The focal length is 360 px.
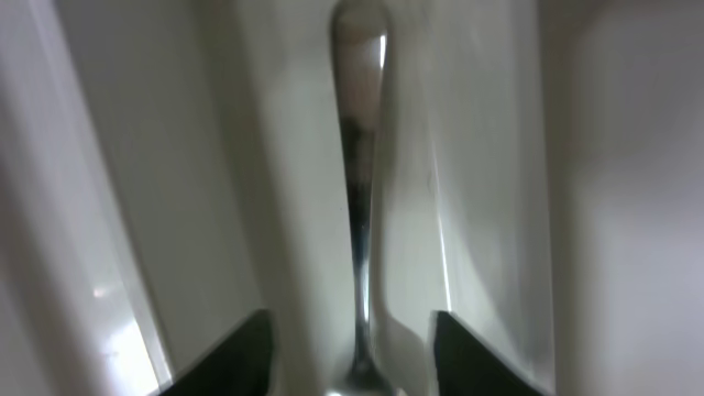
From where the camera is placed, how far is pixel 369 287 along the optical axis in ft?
0.454

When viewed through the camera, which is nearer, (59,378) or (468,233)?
(468,233)

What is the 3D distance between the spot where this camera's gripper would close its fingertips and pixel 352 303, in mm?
47

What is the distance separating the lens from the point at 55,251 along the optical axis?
0.472 ft

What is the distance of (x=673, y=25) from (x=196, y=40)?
6.17 inches

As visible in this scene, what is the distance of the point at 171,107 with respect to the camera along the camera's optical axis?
0.124 m

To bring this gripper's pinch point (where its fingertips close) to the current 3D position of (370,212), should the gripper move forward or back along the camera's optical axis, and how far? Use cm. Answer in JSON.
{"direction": "forward", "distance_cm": 3.7}

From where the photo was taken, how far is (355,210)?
0.132 m

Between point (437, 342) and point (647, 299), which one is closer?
point (437, 342)

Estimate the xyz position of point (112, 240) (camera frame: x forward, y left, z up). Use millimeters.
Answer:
(142, 94, -18)

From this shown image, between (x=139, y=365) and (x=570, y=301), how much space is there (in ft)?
0.594

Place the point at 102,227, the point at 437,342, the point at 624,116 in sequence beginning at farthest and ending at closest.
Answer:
the point at 102,227 → the point at 624,116 → the point at 437,342

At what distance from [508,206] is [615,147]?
0.040 meters

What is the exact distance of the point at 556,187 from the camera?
0.408ft

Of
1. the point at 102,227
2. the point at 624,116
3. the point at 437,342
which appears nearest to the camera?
the point at 437,342

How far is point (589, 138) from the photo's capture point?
118 mm

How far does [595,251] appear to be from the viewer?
0.130m

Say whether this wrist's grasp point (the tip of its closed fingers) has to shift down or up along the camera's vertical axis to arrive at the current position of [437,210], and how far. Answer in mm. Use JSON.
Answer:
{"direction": "up", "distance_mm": 30}

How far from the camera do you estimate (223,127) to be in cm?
12.9

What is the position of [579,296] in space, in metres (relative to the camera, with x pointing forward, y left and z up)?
(0.133, -0.087, -0.038)

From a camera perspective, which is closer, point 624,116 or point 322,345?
point 624,116

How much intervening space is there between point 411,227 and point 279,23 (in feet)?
0.278

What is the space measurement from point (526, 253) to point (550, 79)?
6.3 cm

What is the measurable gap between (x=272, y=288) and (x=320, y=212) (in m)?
0.037

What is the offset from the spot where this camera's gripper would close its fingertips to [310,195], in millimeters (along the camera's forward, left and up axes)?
(39, 14, 35)

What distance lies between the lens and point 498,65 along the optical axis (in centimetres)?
11.7

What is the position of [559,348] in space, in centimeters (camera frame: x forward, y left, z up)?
(13.7, -8.2, -5.9)
